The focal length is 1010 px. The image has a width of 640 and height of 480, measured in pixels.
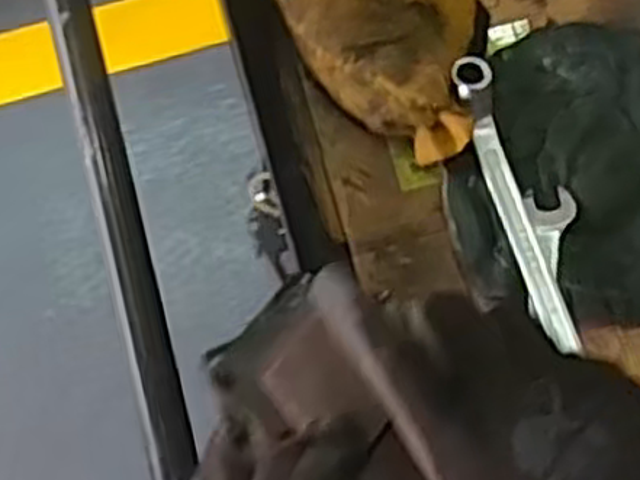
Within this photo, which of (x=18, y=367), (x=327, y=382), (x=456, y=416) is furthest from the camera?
(x=18, y=367)

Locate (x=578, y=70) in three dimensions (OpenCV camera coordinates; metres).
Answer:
(0.145, -0.095, 0.556)

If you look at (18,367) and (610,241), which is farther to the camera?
(18,367)

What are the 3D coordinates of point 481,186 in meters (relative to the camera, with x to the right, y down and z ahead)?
(0.088, -0.029, 0.546)

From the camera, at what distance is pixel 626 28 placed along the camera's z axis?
0.57 meters

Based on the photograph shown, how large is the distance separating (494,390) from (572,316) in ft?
0.63

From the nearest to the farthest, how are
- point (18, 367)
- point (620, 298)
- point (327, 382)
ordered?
1. point (327, 382)
2. point (620, 298)
3. point (18, 367)

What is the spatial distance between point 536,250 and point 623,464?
219 millimetres

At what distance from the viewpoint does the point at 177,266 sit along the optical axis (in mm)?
1453

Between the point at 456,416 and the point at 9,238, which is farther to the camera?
the point at 9,238

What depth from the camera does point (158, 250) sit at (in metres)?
1.45

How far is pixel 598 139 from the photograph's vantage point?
0.55 meters

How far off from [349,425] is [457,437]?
0.173ft

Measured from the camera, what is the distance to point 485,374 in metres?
0.35

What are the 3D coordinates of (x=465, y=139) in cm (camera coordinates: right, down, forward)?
(7.9, -5.4, 54.1)

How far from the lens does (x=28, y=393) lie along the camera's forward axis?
1422 mm

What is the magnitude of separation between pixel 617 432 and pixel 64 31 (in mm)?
396

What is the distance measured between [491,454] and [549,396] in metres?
0.03

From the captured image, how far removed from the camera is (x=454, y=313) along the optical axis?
0.37 m

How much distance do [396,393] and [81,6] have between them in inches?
13.55

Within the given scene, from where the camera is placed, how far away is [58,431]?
141.8cm

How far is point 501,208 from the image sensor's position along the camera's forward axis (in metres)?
0.54

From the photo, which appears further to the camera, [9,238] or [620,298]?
[9,238]
